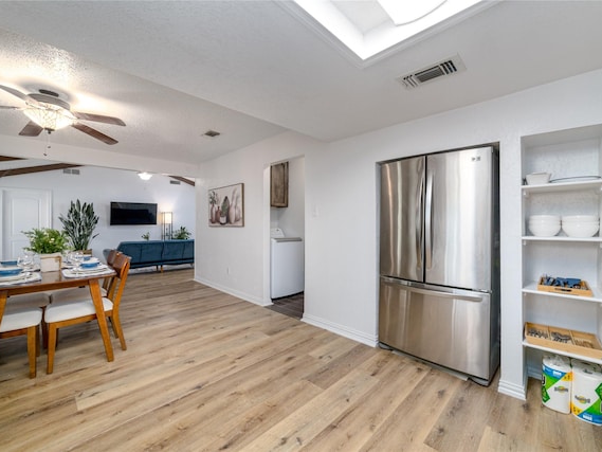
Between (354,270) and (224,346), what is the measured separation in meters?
1.53

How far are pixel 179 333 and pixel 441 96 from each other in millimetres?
3389

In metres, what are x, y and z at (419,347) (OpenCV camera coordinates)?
(1.04, 1.06, 2.26)

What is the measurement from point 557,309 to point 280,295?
3.33 m

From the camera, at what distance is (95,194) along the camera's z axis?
25.4 feet

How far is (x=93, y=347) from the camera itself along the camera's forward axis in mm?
2685

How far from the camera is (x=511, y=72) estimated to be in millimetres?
1613

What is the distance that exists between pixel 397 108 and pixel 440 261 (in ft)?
4.31

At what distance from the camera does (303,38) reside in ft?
4.51

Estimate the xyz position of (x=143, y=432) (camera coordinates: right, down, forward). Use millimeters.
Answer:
(-907, 1194, 1579)

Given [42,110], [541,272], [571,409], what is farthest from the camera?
[42,110]

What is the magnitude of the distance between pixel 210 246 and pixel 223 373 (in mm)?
3443

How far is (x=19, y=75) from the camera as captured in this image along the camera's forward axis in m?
2.29

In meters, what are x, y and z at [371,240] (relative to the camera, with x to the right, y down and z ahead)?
(0.73, 0.15, 2.68)

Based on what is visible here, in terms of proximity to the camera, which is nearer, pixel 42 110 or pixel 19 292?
pixel 19 292

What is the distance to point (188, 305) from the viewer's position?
13.3 feet

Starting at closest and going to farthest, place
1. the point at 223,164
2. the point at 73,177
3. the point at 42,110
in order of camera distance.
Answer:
the point at 42,110, the point at 223,164, the point at 73,177

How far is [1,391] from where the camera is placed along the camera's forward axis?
6.50 feet

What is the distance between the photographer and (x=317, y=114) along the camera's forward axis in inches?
90.1

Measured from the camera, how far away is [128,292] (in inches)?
191

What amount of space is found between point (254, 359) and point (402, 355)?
4.48ft

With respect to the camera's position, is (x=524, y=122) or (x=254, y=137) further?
(x=254, y=137)

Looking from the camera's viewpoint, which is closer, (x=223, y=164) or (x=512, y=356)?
(x=512, y=356)
